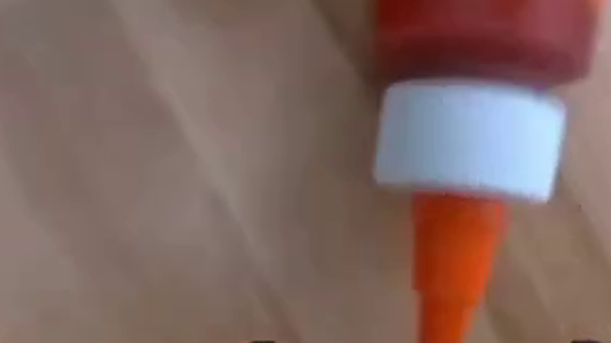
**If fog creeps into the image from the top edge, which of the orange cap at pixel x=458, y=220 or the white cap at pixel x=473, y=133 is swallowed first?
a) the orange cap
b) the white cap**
b) the white cap

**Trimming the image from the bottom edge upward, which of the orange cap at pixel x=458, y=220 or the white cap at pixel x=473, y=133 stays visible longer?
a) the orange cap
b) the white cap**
b) the white cap

